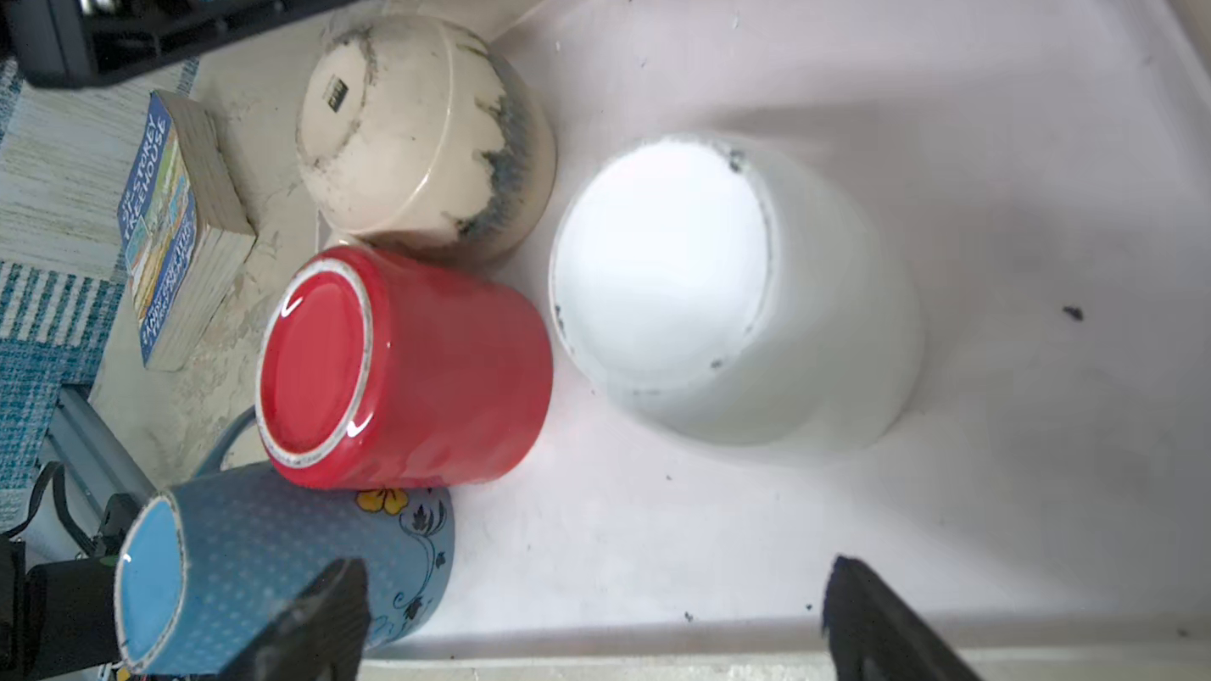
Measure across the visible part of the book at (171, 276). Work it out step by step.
Real size: about 19.6 cm
Edges: (146, 366), (214, 126)
Apparent size = sqrt((214 - 146)^2 + (366 - 126)^2) = 249 px
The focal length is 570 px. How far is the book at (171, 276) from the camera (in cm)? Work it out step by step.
Depth = focal length * real size / apparent size = 570 * 19.6 / 249 = 44.9 cm
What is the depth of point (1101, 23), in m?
0.167
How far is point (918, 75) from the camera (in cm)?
19.3
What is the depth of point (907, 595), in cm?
16.6
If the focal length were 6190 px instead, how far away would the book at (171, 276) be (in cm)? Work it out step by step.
Depth = focal length * real size / apparent size = 6190 * 19.6 / 249 = 487.2 cm
